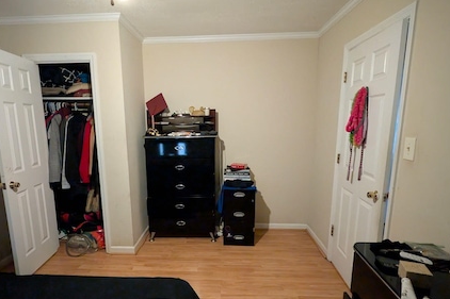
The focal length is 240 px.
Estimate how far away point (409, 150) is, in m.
1.40
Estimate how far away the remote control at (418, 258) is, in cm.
101.8
